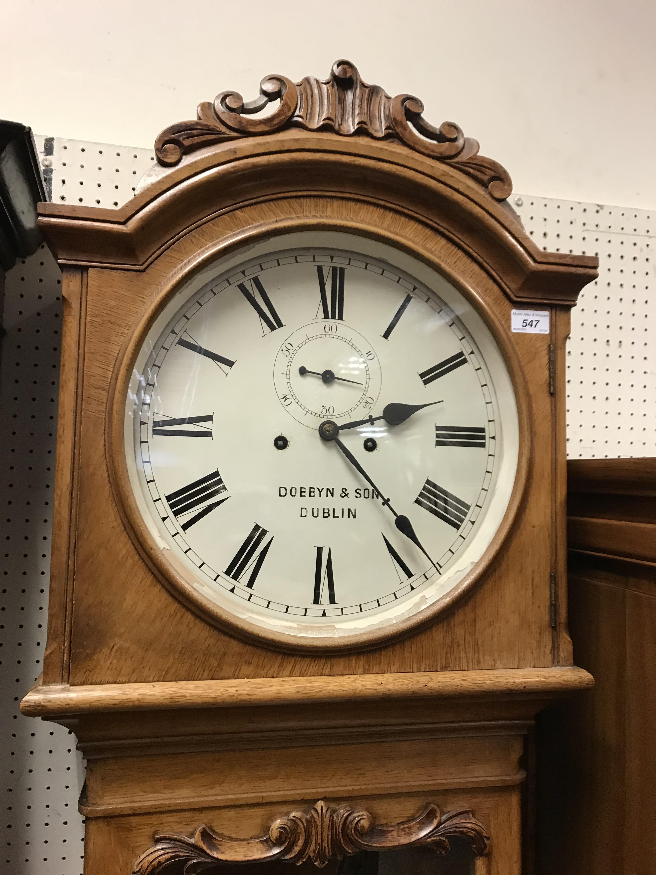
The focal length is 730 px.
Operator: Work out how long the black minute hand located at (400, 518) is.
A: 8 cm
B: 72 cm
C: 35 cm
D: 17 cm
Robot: D
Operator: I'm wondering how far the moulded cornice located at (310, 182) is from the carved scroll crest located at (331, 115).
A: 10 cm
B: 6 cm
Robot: B
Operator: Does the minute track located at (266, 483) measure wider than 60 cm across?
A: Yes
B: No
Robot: B
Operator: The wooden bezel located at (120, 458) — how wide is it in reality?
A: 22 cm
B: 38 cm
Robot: B
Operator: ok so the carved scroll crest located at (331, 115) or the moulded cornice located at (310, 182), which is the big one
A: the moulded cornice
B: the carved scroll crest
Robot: A
